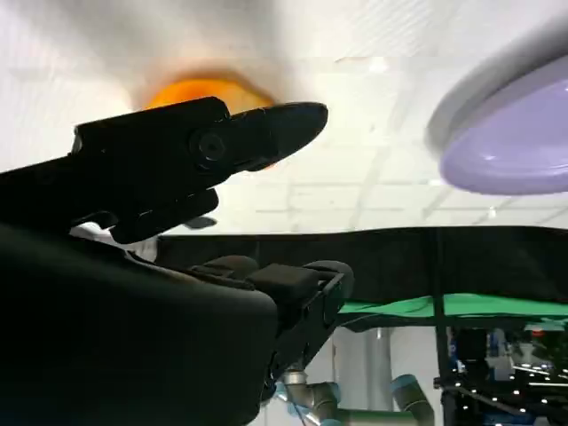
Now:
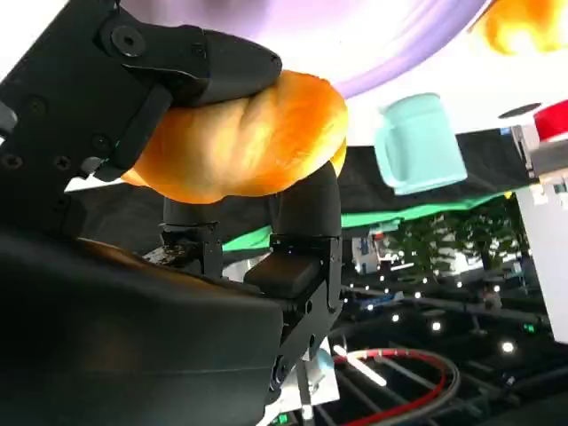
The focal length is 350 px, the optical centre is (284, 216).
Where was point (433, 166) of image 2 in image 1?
out of view
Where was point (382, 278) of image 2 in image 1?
[516, 392]
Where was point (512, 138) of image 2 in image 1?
out of view
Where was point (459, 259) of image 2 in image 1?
out of view
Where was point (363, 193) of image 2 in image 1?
[534, 280]
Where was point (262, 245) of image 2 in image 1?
[415, 314]
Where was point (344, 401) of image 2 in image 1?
out of view
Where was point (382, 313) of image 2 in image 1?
out of view
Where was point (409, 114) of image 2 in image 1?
out of view
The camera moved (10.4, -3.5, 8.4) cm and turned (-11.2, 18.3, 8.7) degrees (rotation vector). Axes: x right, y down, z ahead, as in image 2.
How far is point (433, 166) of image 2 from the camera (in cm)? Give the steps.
Match in image 1: out of view, so can't triangulate
Depth by eye ≈ 34.5 cm
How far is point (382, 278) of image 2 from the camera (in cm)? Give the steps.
Match in image 1: (516, 392)
Lens distortion: small
Corrected for the turn = (516, 392) rotated by (11.2, -18.3, -8.7) degrees = (385, 274)
Shift in y = 274 − 278 = -4 px, too small to triangulate
Depth by eye ≈ 537.1 cm
